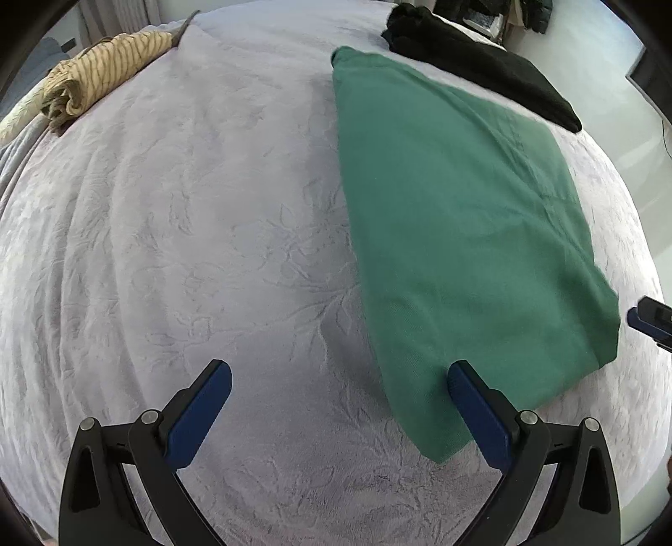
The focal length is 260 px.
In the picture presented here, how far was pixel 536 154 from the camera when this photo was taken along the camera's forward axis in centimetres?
17.2

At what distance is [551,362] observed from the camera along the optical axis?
0.137 metres

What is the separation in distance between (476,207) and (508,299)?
0.066m

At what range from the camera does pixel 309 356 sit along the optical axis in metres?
0.163

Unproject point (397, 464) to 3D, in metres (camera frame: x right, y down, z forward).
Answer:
(0.040, 0.120, 0.139)

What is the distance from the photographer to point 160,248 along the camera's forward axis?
7.08 inches

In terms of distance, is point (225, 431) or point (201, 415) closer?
point (201, 415)

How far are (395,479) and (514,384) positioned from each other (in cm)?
10.1

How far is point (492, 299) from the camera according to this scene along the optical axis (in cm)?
14.1

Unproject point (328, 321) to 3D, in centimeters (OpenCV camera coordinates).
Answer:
(-0.6, 2.4, 17.3)

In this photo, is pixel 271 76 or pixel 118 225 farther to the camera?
pixel 271 76

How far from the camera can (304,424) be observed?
14.8 cm

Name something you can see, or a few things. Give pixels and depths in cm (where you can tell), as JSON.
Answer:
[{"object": "black garment", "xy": [482, 71]}, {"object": "green garment", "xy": [457, 219], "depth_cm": 14.9}, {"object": "pale lilac bedspread", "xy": [189, 234], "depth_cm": 18.5}, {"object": "striped tan garment", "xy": [100, 75]}]

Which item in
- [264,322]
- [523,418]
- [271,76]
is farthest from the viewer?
[271,76]

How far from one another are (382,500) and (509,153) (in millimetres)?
285

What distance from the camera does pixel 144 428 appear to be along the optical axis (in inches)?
2.16

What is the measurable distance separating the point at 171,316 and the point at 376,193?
172 mm

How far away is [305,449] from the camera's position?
14.2 cm
